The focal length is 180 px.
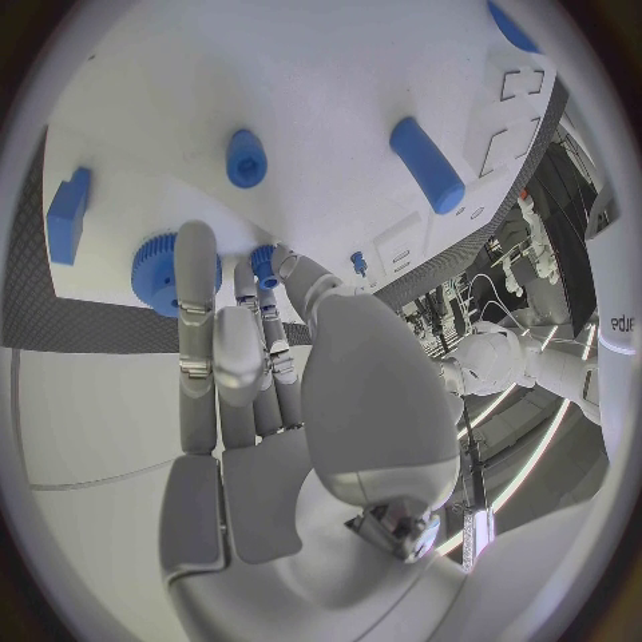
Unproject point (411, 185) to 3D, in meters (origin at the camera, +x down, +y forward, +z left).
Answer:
(-0.084, 0.113, -0.074)

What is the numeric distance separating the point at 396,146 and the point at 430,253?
0.239 meters

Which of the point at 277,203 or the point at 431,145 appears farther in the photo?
the point at 277,203

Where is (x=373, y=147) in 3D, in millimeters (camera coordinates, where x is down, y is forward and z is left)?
(-68, 70, -28)

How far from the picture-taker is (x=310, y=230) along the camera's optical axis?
12.2 cm

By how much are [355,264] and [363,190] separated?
85 mm

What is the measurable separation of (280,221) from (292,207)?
0.010 meters

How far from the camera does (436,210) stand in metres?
0.060

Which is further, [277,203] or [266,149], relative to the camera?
[277,203]

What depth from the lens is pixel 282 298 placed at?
20.1cm

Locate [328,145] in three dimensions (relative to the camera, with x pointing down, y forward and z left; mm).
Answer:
(-61, 64, -6)

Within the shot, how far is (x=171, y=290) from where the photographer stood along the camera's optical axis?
8.6 centimetres

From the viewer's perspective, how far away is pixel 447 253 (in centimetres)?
30.1

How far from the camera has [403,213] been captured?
0.143 m

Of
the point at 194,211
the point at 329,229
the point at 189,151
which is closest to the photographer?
the point at 189,151

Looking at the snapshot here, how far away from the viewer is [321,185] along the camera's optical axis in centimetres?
8.6

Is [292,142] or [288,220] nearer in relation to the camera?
[292,142]

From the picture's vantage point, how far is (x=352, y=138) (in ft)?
0.209

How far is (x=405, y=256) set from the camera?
8.36 inches

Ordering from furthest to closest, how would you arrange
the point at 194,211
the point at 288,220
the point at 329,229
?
the point at 329,229 → the point at 288,220 → the point at 194,211

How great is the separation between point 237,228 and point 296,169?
0.048 m

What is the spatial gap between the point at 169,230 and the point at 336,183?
0.308ft

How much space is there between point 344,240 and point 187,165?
0.127 meters
